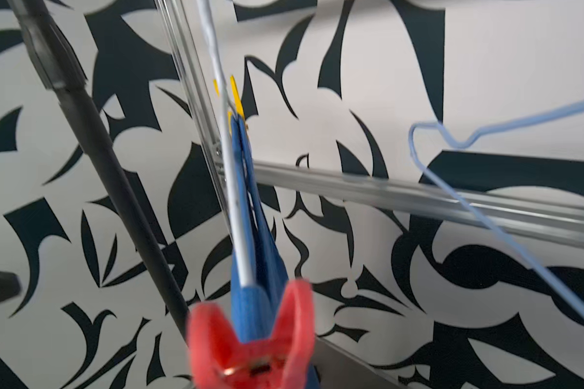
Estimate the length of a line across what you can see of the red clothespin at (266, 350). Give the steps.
Actual size ~ 2.8 cm
Opposite edges: (191, 370), (314, 339)
Size in pixels = sqrt((314 - 191)**2 + (370 - 339)**2) = 127 px
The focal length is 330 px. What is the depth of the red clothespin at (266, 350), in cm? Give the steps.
Depth = focal length * actual size / size in pixels = 330 * 2.8 / 127 = 7.3 cm
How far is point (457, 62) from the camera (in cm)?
34.8
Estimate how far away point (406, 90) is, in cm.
39.6
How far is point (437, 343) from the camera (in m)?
0.568
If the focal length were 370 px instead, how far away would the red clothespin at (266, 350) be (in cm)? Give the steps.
Depth = focal length * actual size / size in pixels = 370 * 2.8 / 127 = 8.2 cm
